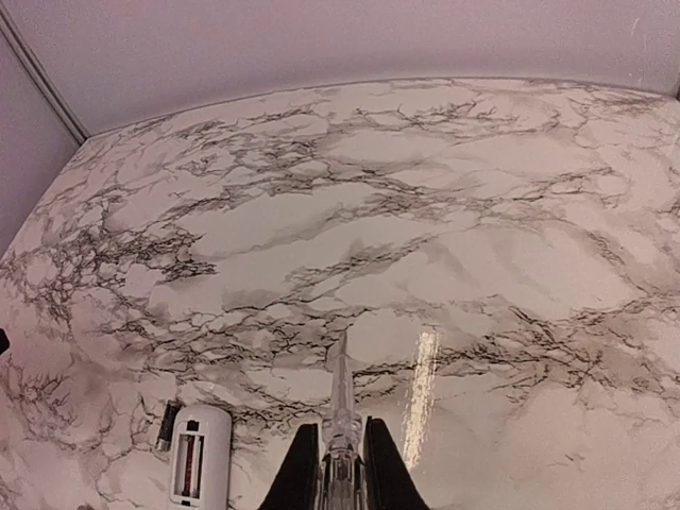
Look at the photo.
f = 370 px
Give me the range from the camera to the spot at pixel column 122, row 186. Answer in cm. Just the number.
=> 48.4
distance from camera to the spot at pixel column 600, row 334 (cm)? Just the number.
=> 20.8
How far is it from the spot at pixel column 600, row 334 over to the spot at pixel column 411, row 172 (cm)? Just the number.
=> 22.5
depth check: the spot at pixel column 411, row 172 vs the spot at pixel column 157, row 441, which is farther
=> spot at pixel column 411, row 172
